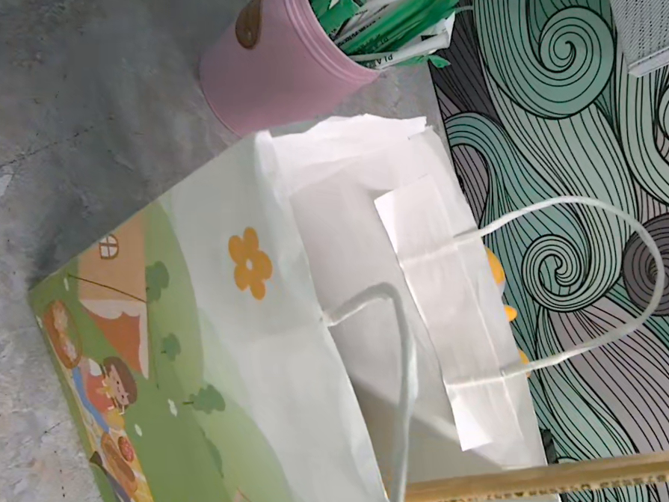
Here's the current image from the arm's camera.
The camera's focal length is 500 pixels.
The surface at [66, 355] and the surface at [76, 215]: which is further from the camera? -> the surface at [76, 215]
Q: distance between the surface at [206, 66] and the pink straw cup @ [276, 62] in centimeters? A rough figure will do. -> about 10 cm
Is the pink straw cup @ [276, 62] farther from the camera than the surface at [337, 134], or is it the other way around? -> the pink straw cup @ [276, 62]
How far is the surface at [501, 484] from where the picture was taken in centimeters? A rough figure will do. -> about 21 cm
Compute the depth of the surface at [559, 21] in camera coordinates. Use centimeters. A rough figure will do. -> about 68 cm
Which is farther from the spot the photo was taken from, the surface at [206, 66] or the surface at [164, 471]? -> the surface at [206, 66]
